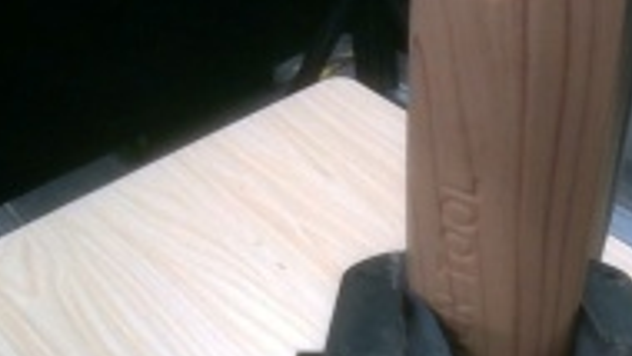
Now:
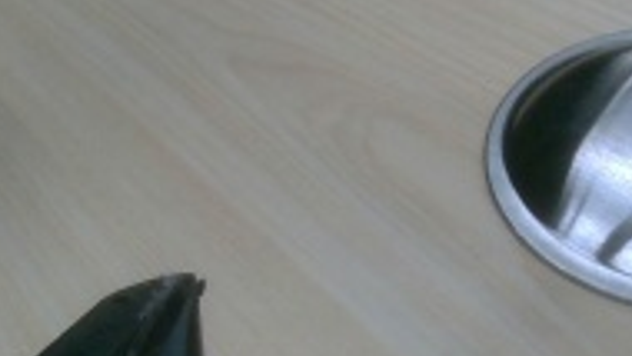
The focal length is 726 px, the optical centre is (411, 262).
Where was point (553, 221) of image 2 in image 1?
out of view
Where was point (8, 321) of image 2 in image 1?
out of view
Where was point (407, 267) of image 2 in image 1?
out of view
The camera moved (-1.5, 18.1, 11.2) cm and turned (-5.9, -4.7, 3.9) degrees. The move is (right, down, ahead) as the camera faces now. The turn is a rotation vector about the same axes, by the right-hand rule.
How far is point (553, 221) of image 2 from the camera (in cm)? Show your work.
In image 1: out of view, so can't triangulate
Depth by eye ≈ 25.2 cm
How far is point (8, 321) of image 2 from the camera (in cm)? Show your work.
In image 1: out of view, so can't triangulate
Depth by eye ≈ 26.3 cm
